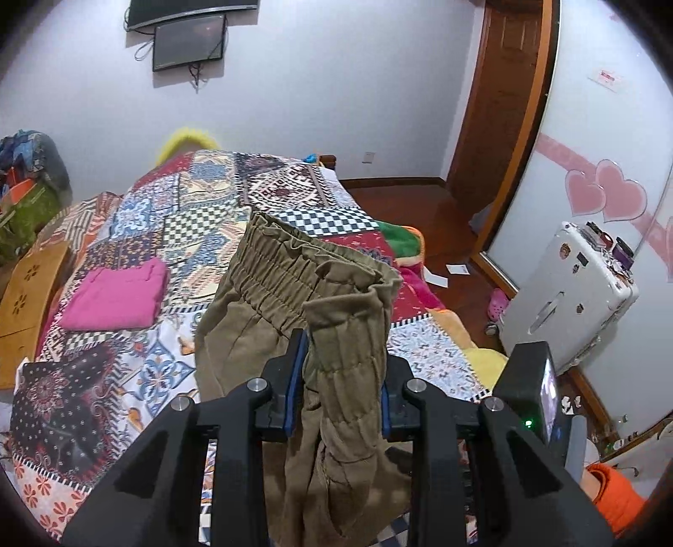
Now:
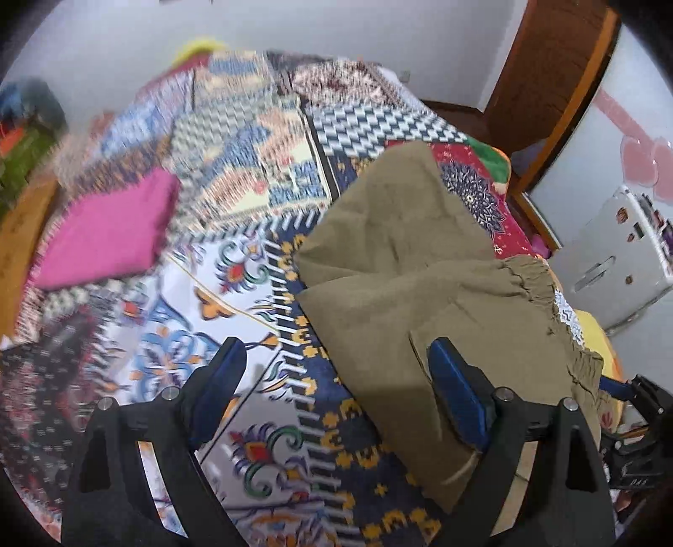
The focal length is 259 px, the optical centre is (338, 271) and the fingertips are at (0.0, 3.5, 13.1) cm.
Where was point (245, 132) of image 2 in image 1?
[211, 238]
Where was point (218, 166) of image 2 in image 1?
[193, 263]
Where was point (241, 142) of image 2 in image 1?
[208, 246]
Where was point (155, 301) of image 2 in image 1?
[154, 342]
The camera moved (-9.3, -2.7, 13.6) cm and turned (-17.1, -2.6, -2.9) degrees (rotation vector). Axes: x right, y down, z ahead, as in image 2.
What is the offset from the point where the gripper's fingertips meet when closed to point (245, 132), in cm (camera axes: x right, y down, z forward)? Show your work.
Same point in image 1: (211, 238)
Lens distortion: too large to triangulate
Depth by eye ≈ 25.6 cm
Right of the camera ≈ -10.8 cm
Down from the camera ≈ -16.1 cm
From the fingertips = (right, down, depth) - fingertips = (-10.8, -16.1, 25.6) - (0.0, 3.5, 13.1) = (-10.8, -19.6, 12.5) cm
Between the fingers? no
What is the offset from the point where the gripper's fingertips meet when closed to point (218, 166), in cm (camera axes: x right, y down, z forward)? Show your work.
Same point in image 1: (193, 263)
Lens distortion: too large to triangulate
Depth by eye ≈ 23.1 cm
Right of the camera ≈ -12.4 cm
Down from the camera ≈ -10.8 cm
From the fingertips = (right, down, depth) - fingertips = (-12.4, -10.8, 23.1) - (0.0, 3.5, 13.1) = (-12.4, -14.3, 10.0) cm
Between the fingers? no
